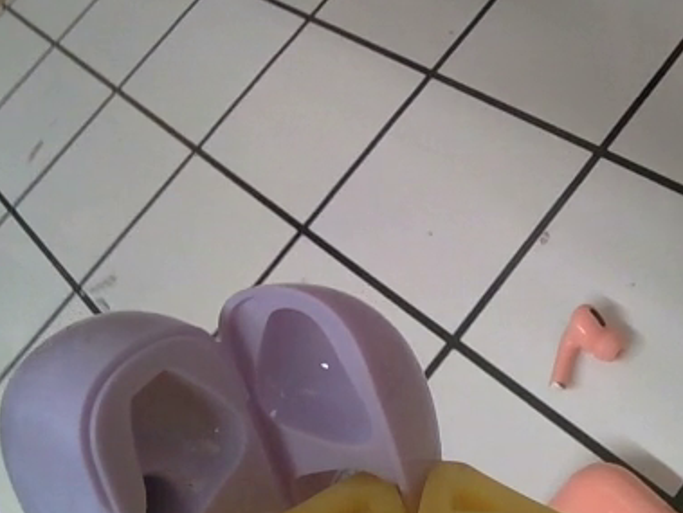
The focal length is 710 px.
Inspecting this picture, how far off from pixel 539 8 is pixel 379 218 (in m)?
0.130

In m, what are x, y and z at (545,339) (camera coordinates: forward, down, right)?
(0.266, 0.031, 0.078)

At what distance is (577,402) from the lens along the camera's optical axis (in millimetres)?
250

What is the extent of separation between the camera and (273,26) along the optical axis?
425 mm

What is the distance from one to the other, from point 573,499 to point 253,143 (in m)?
0.248

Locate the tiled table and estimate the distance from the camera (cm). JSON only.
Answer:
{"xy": [631, 26], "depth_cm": 30.8}

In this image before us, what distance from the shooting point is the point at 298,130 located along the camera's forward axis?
0.376 m

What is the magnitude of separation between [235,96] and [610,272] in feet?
0.789

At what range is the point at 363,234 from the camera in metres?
0.327

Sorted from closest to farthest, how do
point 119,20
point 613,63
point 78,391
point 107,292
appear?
point 78,391, point 613,63, point 107,292, point 119,20

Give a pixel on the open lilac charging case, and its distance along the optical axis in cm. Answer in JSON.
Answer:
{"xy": [182, 423], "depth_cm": 8.4}

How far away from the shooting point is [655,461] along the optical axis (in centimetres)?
23.0

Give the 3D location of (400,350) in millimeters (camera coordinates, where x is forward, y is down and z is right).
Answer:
(82, 11, 7)

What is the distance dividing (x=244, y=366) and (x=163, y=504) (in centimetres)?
1.8

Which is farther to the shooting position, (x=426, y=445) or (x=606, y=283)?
(x=606, y=283)

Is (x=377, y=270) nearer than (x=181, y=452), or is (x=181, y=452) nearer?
(x=181, y=452)

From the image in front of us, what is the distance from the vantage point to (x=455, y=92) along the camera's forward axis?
338mm

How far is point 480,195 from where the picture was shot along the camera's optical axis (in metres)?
0.307

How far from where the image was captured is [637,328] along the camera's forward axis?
9.88 inches
